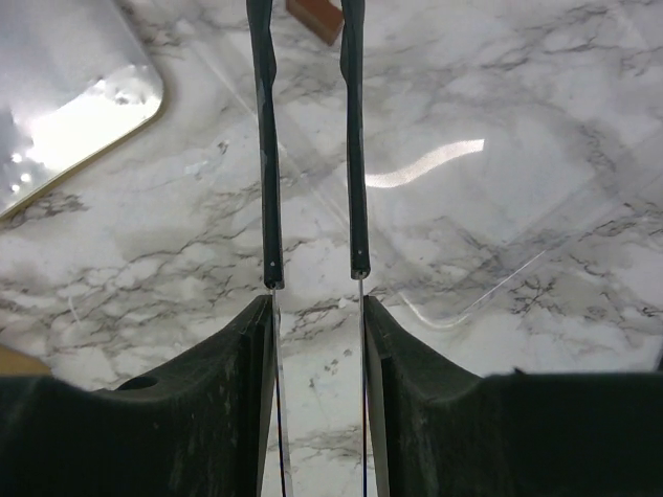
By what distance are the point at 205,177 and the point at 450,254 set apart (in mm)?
176

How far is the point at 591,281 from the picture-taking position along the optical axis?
0.934ft

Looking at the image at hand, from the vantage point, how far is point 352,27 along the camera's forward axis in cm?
14.4

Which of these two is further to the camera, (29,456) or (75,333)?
(75,333)

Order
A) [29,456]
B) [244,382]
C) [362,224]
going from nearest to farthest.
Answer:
[29,456] → [244,382] → [362,224]

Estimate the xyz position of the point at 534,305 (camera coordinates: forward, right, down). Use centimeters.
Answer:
(28.8, 14.4, 4.0)

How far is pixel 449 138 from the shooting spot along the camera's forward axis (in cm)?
27.1

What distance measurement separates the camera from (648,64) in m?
0.26

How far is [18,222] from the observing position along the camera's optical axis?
0.28 m

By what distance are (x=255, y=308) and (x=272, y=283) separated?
10mm

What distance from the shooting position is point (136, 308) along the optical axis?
0.29 metres

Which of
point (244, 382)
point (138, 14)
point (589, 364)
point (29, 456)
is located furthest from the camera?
point (589, 364)

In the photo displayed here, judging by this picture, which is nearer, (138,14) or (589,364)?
(138,14)

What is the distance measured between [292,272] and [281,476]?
0.530 feet

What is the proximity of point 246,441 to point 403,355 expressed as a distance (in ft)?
0.14

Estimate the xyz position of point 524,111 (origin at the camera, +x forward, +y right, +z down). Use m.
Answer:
(0.268, 0.127, -0.090)

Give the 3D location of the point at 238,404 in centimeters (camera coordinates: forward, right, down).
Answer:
(8.8, -2.0, 3.3)

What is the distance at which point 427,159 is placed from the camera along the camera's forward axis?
0.27 m

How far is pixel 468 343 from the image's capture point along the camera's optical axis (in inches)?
11.56

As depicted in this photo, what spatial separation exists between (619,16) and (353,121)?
0.24 meters

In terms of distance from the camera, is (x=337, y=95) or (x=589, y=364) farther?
(x=589, y=364)

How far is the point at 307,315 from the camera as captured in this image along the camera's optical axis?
0.29 metres

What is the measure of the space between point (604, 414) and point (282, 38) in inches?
11.04
